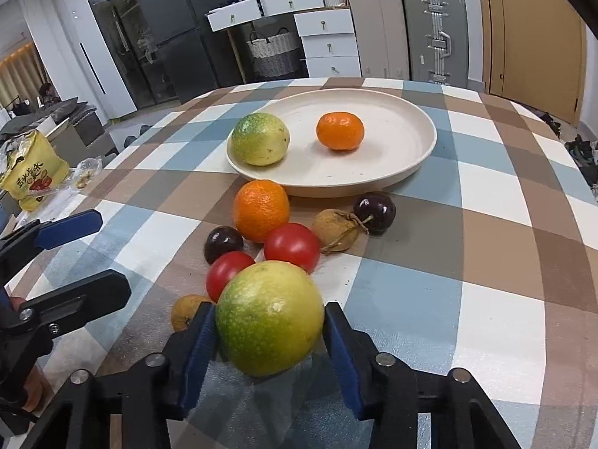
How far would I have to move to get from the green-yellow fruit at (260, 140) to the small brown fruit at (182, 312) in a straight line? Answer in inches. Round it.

Approximately 6 in.

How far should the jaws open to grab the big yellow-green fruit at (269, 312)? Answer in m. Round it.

Probably around 0.05 m.

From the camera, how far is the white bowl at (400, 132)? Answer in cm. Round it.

Roughly 25 cm from the viewpoint.

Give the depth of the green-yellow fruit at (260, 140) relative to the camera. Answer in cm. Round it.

Somewhere near 23 cm.

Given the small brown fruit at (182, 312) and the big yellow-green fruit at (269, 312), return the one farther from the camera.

That would be the small brown fruit.

